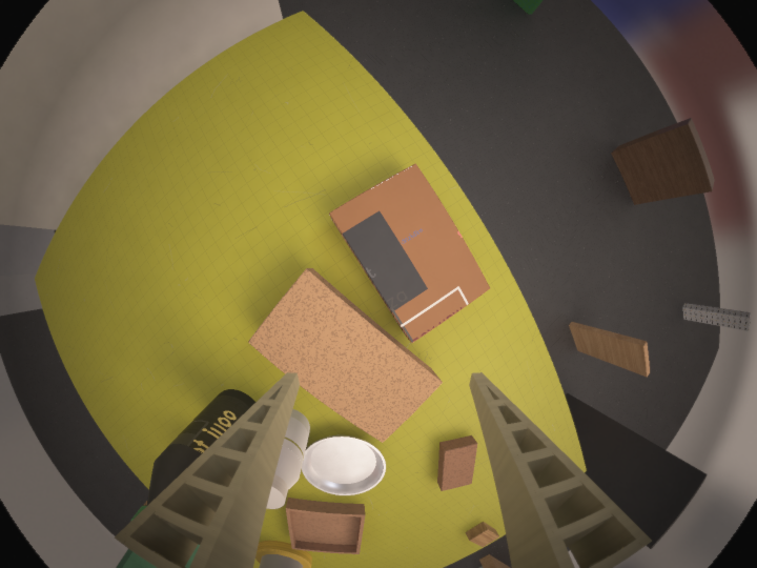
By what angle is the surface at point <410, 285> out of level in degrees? 0 deg
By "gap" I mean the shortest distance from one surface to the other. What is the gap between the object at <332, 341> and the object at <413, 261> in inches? 0.3 in
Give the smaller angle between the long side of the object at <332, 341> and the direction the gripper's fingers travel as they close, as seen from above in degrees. 41 deg
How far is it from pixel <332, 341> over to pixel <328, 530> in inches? 11.4 in
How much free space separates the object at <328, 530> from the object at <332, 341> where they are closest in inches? 5.2 in
